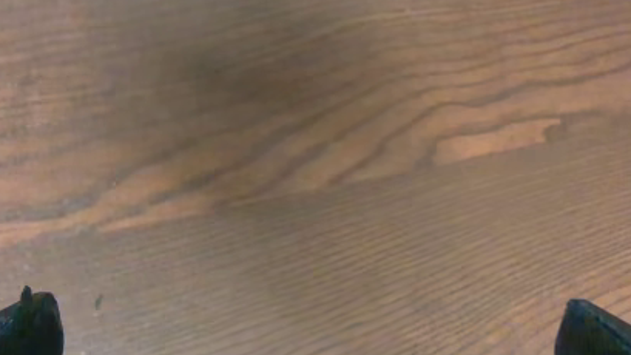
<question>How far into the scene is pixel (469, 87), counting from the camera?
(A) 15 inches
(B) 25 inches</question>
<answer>A</answer>
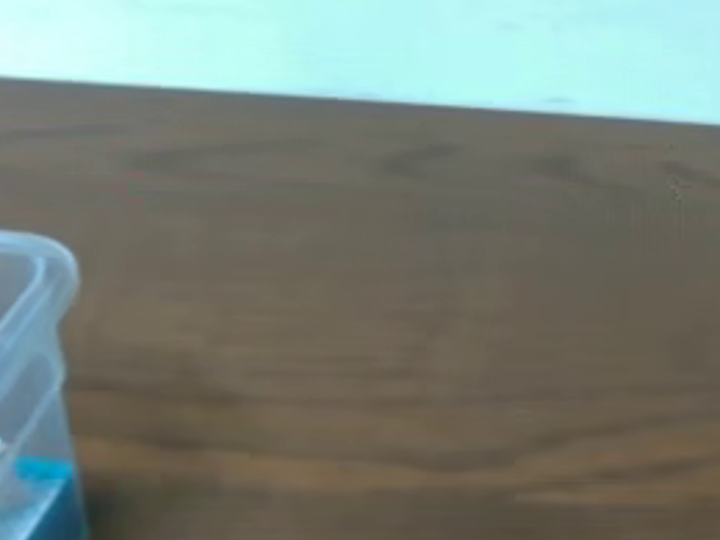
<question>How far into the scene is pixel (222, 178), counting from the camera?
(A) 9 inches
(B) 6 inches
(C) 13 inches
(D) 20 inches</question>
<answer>D</answer>
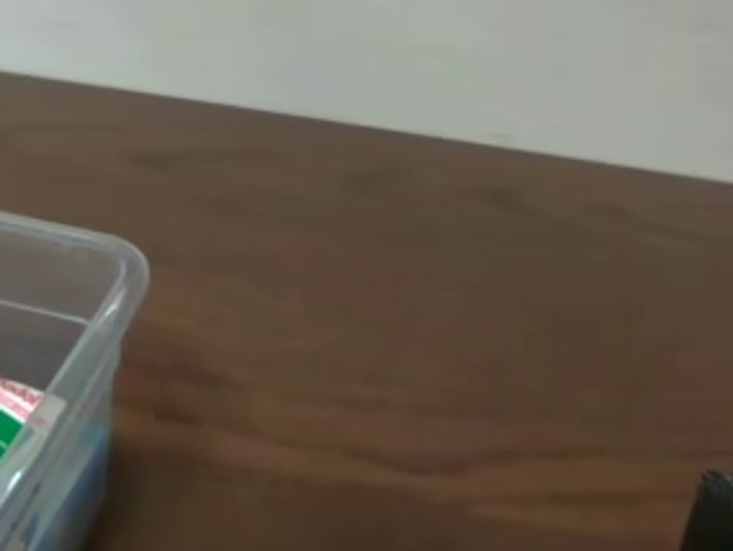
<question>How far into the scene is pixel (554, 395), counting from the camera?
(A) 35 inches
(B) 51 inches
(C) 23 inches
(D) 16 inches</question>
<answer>D</answer>
